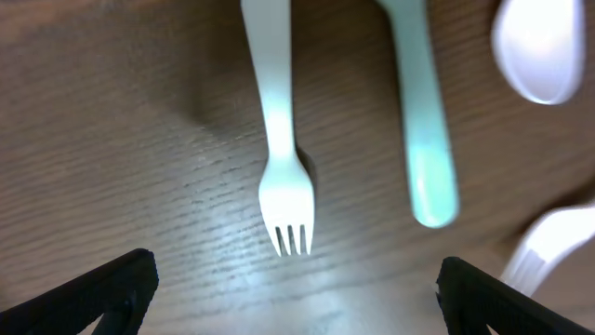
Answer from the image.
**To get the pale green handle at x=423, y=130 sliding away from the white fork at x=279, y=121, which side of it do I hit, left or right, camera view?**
Left

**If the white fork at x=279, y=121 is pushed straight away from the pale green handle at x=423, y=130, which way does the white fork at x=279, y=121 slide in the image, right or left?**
Left

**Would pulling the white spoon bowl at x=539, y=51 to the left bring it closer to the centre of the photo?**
Yes

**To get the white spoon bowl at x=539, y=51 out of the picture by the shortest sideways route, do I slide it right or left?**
Right

